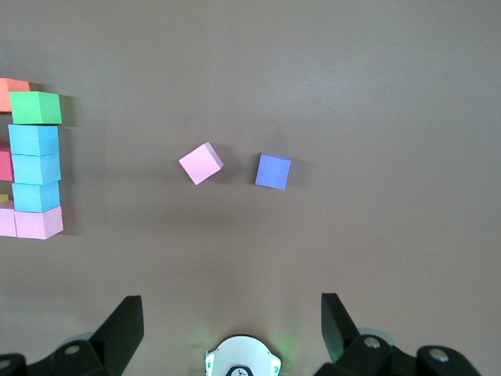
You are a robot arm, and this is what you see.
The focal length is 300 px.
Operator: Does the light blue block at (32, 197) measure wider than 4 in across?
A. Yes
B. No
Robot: B
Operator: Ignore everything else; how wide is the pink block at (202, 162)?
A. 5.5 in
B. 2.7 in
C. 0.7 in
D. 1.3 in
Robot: B
